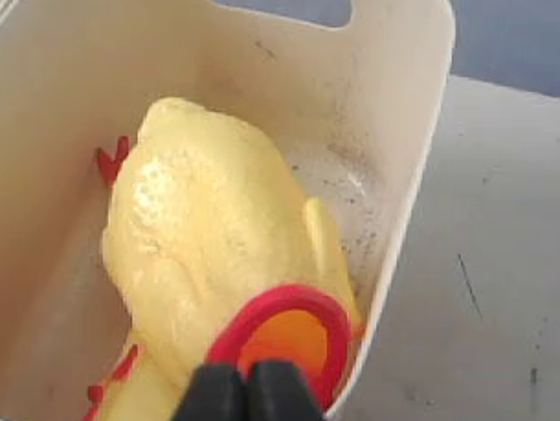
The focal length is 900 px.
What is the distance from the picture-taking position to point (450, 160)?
0.496 m

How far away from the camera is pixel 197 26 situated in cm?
44.7

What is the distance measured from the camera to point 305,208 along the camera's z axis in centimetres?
32.0

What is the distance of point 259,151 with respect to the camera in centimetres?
33.2

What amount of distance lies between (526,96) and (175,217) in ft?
0.923

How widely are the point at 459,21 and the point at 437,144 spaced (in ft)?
0.605

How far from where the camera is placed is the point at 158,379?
12.67 inches

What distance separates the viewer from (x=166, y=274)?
309mm

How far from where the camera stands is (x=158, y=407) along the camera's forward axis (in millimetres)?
315

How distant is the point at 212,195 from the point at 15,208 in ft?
0.421

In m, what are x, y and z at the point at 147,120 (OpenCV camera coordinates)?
(-0.051, -0.035, 0.345)

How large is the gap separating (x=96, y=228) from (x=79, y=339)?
0.060 m

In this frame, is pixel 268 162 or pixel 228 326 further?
pixel 268 162

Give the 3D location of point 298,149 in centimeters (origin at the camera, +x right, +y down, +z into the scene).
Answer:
(1.0, -3.3, 49.2)

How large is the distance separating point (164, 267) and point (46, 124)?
5.08 inches

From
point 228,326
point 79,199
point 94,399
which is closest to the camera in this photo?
point 228,326

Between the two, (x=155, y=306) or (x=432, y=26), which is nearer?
(x=155, y=306)

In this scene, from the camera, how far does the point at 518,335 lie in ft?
1.426

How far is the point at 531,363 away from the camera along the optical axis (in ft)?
1.397

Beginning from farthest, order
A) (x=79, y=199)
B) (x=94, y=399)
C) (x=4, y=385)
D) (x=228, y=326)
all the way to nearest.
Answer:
(x=79, y=199)
(x=4, y=385)
(x=94, y=399)
(x=228, y=326)

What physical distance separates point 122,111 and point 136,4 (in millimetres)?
60

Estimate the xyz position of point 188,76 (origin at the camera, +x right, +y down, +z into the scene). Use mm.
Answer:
(-48, -71, 473)

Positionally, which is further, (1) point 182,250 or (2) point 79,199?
(2) point 79,199
